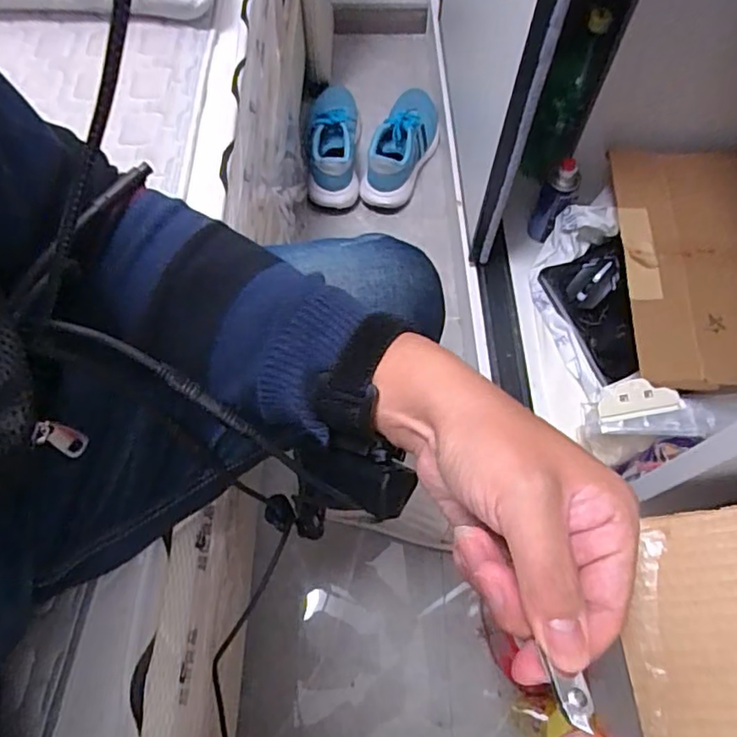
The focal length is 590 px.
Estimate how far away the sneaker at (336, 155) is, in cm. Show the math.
Opposite edges: (333, 85), (333, 210)
Physical size across the view ≈ 24.5 cm
Size in the image = 210 - 85 = 125 px
Depth = focal length · physical size / size in the image = 590 · 24.5 / 125 = 115.6 cm
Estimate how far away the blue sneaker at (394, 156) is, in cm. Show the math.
Opposite edges: (426, 91), (367, 206)
Physical size across the view ≈ 25.6 cm
Size in the image = √((426 - 367)² + (206 - 91)²) = 129 px
Depth = focal length · physical size / size in the image = 590 · 25.6 / 129 = 117.1 cm
